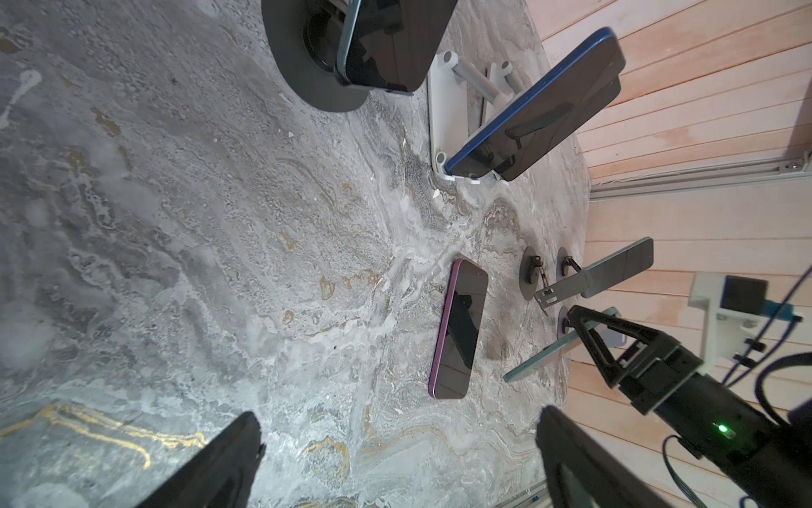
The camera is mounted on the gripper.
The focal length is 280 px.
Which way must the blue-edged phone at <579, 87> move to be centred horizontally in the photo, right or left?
Left
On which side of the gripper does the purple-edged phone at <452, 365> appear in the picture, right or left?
Right
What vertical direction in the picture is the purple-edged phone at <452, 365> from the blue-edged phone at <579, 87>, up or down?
Down
